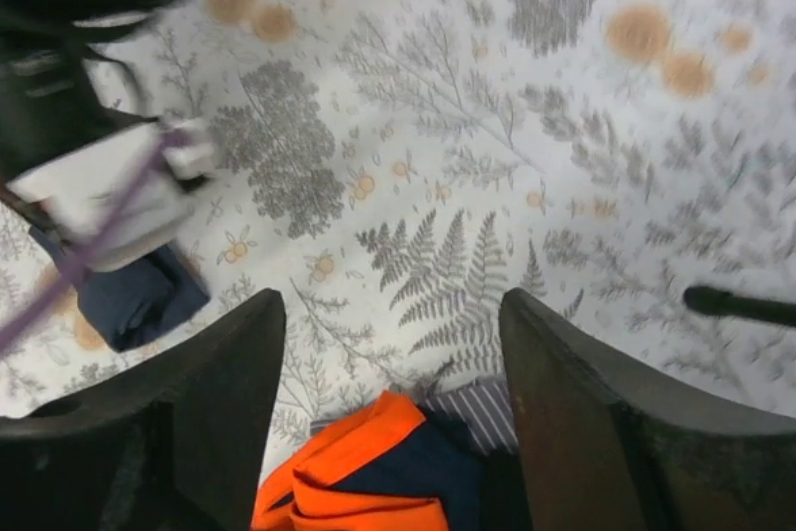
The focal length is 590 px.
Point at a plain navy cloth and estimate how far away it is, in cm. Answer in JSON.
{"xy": [138, 298], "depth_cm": 36.1}
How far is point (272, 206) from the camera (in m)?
0.397
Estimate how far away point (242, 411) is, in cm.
10.9
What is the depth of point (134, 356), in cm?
39.2
